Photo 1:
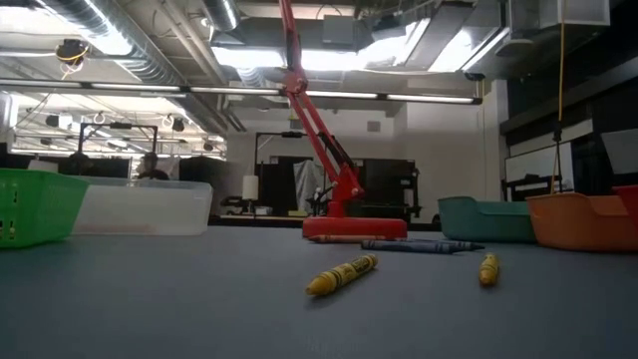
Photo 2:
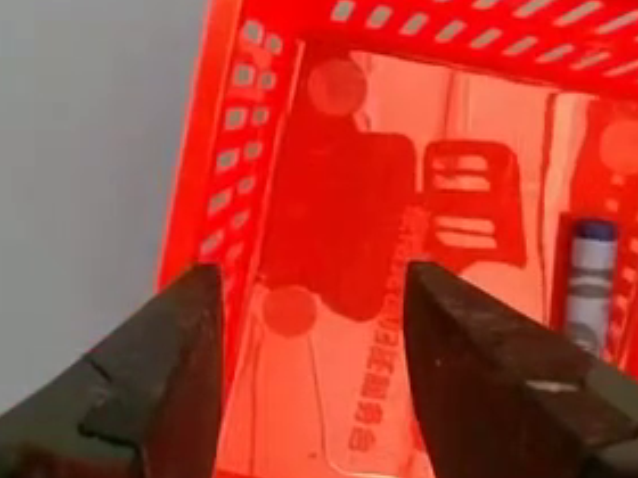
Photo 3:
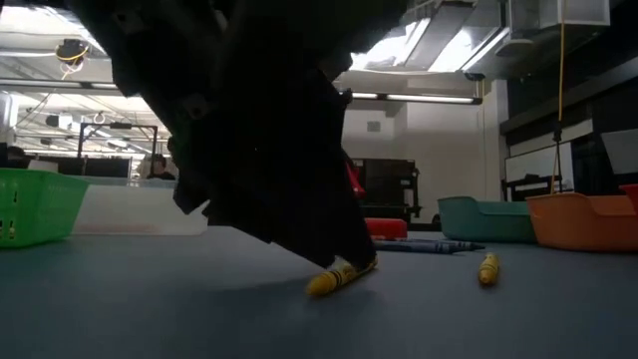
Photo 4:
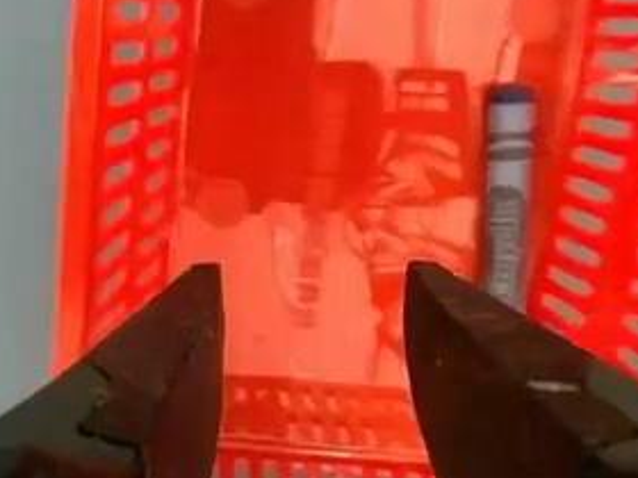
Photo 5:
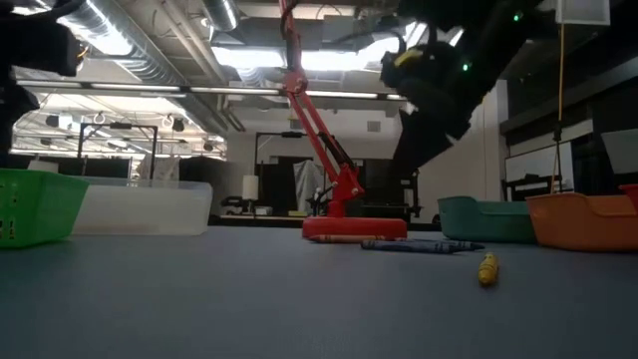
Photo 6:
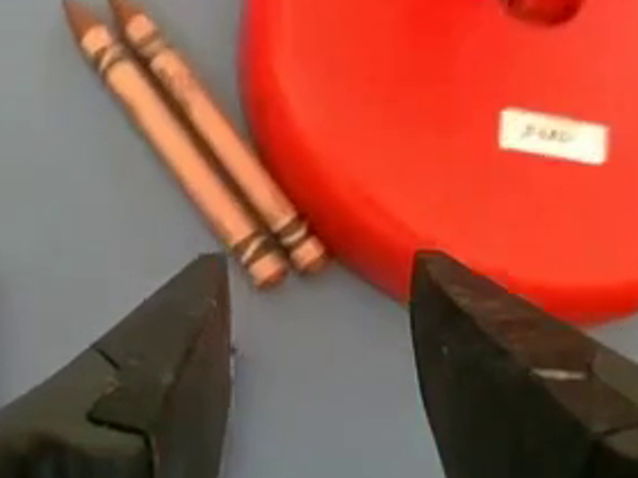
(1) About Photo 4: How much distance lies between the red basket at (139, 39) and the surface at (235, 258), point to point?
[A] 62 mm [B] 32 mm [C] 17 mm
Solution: A
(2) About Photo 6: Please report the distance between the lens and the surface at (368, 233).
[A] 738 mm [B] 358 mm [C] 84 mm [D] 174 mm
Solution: D
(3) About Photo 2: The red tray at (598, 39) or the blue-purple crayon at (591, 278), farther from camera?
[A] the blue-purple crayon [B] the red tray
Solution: A
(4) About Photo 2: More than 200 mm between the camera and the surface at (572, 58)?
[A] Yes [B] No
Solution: B
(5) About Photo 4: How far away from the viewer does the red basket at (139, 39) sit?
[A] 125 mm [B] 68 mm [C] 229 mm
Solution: A
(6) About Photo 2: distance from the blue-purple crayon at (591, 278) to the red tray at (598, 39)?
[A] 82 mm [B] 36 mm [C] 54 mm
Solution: C
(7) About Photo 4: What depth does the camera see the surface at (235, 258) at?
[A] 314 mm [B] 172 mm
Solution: B
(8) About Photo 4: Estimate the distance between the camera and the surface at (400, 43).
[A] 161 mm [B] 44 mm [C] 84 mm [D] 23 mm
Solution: A
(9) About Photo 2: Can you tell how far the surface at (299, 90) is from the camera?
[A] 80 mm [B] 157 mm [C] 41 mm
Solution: B
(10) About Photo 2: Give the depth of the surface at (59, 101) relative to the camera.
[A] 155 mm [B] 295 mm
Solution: A
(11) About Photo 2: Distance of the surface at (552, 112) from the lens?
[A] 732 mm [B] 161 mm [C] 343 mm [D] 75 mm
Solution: B
